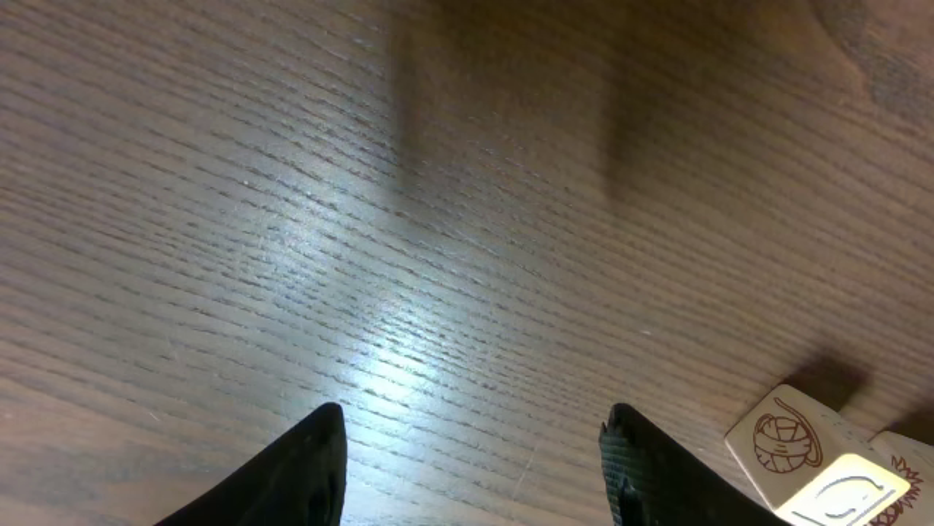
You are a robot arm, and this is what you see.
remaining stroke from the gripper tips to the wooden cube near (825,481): 2.4cm
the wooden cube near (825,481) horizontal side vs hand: right
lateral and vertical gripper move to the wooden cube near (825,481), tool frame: 10.4cm right, 4.5cm down
